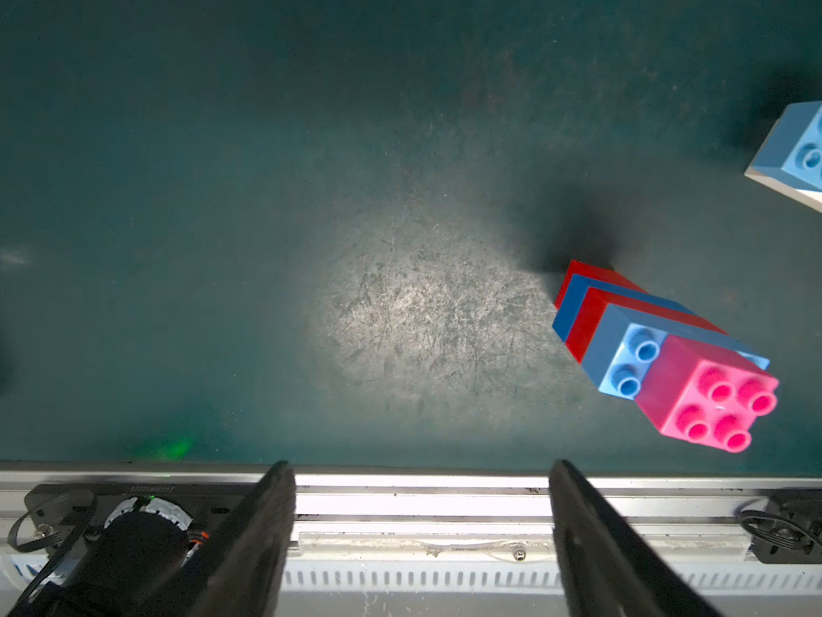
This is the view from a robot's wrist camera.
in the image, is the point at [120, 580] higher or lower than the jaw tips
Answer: In the image, the point at [120, 580] appears lower than the jaw tips.
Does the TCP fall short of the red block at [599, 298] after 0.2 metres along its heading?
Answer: no
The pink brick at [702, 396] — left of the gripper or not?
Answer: no
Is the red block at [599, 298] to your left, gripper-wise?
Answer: no
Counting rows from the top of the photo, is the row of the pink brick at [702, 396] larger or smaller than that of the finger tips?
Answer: The row number is smaller for the pink brick at [702, 396].
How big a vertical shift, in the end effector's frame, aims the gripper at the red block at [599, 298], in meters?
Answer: Target offset 0.007 metres up.
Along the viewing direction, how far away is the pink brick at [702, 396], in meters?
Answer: It's about 0.130 metres away.
